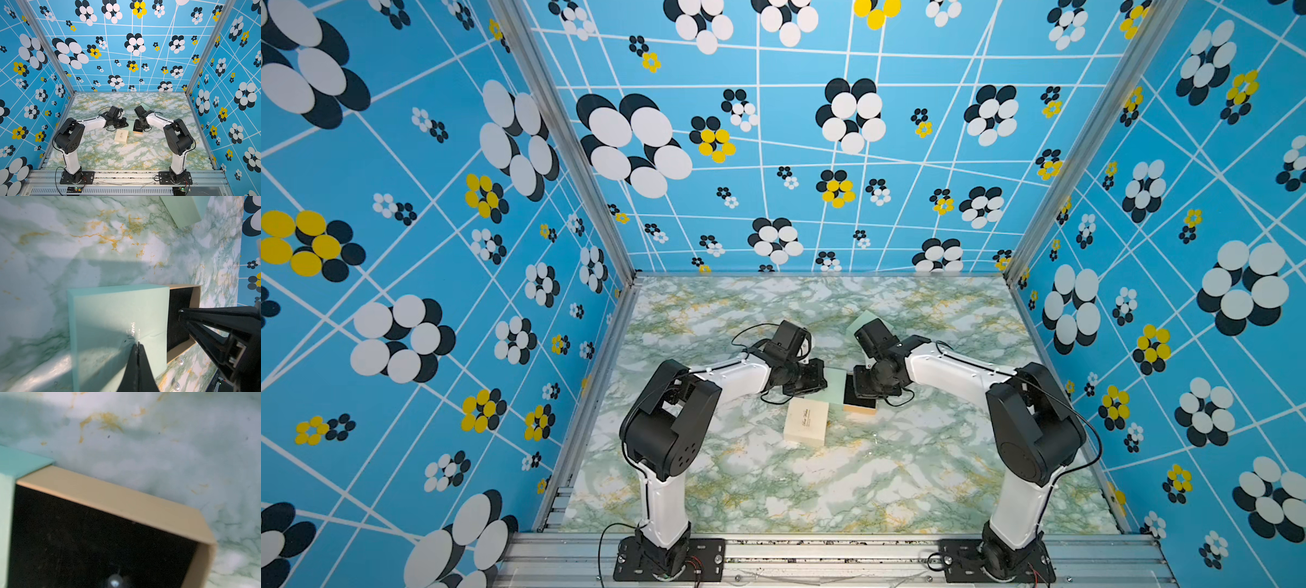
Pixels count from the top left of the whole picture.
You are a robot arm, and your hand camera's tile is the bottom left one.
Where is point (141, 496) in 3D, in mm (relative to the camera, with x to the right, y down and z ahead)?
(5, 2, 98)

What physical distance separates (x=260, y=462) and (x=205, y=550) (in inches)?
2.04

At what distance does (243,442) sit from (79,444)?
79mm

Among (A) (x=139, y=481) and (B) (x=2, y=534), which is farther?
(A) (x=139, y=481)

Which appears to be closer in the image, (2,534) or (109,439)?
(2,534)

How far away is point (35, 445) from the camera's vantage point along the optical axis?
0.105m

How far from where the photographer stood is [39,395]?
0.098m

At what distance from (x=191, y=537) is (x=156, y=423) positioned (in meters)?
0.052

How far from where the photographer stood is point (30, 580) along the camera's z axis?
10.0 centimetres

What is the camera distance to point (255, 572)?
4.58 inches

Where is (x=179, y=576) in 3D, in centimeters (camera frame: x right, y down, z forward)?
(2.0, 3.3, 9.1)

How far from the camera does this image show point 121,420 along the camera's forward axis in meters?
0.100

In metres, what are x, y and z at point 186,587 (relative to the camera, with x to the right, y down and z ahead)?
(0.022, 0.037, 0.089)

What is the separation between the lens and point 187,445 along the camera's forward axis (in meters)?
0.101

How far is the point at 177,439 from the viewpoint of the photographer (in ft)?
0.331

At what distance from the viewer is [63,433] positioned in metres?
0.103

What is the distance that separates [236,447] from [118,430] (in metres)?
0.056

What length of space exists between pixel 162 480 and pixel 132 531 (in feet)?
0.105

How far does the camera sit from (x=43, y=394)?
3.85 inches

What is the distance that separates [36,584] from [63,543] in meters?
0.028
